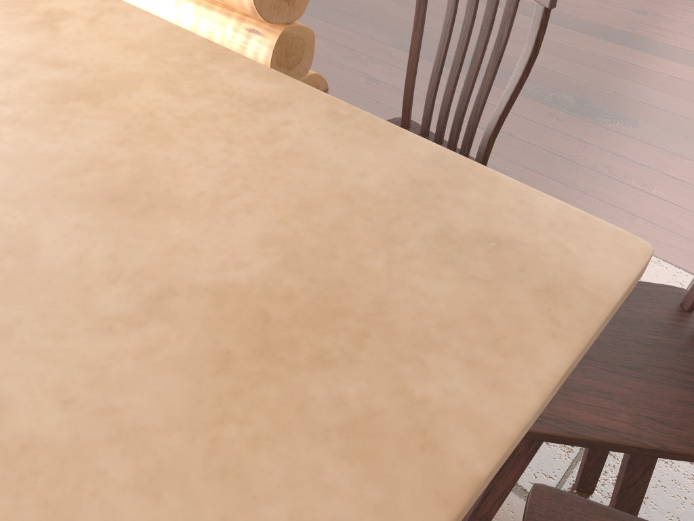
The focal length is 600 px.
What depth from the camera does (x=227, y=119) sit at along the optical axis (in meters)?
0.97

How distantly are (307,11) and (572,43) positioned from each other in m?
1.81

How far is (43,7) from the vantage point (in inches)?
50.7

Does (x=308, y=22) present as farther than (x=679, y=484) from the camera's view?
Yes

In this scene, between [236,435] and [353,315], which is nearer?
[236,435]

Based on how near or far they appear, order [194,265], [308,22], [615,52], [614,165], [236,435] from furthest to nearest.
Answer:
[308,22] > [615,52] > [614,165] > [194,265] > [236,435]

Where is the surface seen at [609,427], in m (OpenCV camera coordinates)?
(0.44, 0.28, 1.02)

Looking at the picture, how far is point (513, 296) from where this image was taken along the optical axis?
2.28 feet

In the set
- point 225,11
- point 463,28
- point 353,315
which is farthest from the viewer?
point 225,11

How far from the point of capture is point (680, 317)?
1.18 m

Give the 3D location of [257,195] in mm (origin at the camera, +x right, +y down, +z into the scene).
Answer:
(-123, -89, 830)

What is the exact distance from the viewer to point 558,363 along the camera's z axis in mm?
628

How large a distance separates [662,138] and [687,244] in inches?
32.0

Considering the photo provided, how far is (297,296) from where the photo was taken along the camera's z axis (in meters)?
0.70

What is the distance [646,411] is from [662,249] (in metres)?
1.73

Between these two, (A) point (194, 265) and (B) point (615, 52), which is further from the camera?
(B) point (615, 52)

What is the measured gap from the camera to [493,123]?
142cm

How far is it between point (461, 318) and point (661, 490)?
1.53 m

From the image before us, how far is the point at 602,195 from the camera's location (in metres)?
2.79

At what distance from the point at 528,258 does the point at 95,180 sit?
606 mm

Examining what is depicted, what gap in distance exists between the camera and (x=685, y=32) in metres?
3.94

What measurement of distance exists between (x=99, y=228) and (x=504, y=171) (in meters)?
2.43

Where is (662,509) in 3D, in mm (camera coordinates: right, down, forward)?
(927, 732, 1766)
